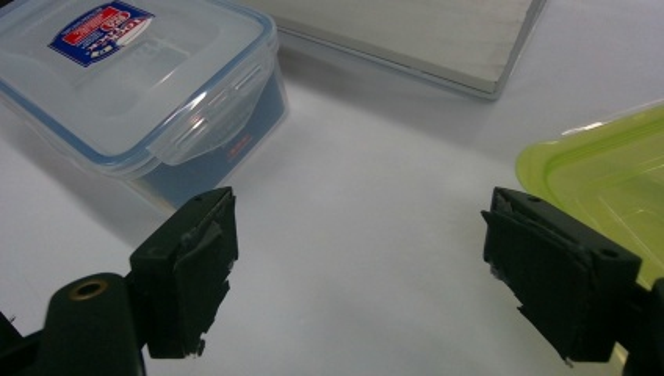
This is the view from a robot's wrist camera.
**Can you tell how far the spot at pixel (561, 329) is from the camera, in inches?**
The spot at pixel (561, 329) sits about 2.7 inches away.

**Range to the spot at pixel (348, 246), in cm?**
Maybe 19.2 centimeters.

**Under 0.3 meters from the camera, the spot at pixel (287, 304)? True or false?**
True

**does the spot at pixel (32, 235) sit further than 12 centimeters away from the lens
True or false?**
True

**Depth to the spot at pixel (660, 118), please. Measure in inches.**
The camera is 8.3 inches from the spot at pixel (660, 118).

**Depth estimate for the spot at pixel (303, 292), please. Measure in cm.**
Maybe 18.2 centimeters.

